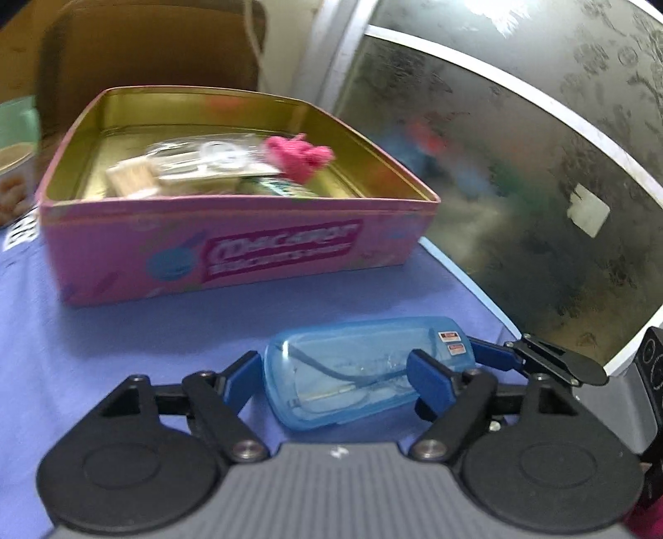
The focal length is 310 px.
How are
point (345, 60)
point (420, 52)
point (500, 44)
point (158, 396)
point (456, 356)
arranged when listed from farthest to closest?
point (345, 60), point (420, 52), point (500, 44), point (456, 356), point (158, 396)

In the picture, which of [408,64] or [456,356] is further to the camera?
[408,64]

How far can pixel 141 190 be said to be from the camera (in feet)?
0.627

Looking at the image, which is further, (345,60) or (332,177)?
(345,60)

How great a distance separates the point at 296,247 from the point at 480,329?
18.4 cm

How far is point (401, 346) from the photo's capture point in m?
0.158

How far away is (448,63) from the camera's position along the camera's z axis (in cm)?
36.7

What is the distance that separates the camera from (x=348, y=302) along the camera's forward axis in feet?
0.742

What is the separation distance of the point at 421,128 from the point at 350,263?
1.092 feet

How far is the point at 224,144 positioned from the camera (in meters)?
0.249

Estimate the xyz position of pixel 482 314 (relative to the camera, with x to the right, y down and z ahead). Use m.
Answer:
(0.143, 0.030, 0.283)

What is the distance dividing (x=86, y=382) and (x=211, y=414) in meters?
0.104

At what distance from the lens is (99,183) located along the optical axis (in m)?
0.217

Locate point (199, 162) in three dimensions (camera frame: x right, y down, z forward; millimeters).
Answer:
(-118, -103, 228)

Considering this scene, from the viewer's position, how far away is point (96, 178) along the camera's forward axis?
0.719ft

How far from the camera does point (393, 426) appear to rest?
0.534ft

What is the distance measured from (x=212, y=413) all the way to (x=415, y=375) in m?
0.088

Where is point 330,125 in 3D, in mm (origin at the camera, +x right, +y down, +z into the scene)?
(-11, -215, 378)

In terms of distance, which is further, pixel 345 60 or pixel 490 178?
pixel 345 60

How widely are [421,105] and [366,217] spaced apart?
0.347 meters

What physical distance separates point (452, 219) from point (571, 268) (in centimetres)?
20.6

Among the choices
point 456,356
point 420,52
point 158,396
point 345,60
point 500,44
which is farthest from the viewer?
point 345,60

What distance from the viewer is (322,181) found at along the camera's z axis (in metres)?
0.365
